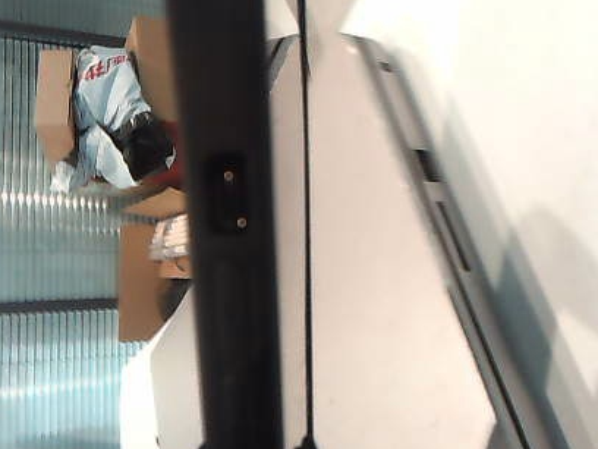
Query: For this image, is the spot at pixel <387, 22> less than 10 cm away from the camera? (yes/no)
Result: No
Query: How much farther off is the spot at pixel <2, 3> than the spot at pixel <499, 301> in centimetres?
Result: 207 cm
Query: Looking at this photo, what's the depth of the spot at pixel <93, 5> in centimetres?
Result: 240 cm
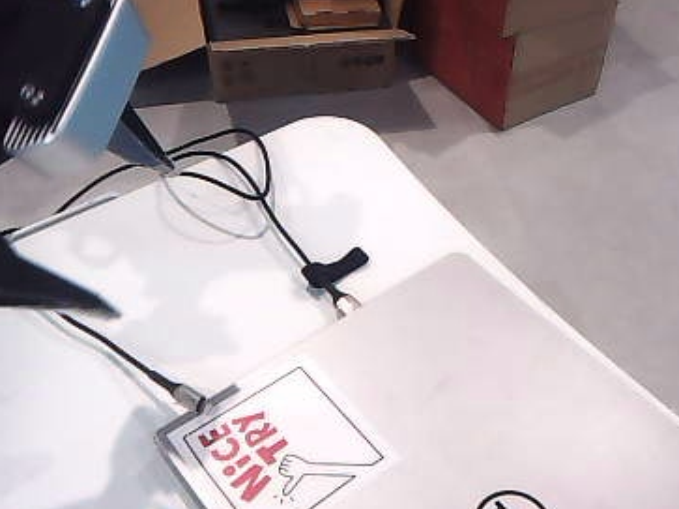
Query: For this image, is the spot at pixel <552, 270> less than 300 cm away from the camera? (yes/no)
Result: Yes
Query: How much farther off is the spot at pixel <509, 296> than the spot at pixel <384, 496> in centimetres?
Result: 10 cm
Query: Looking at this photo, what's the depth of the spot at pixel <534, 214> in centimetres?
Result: 163 cm
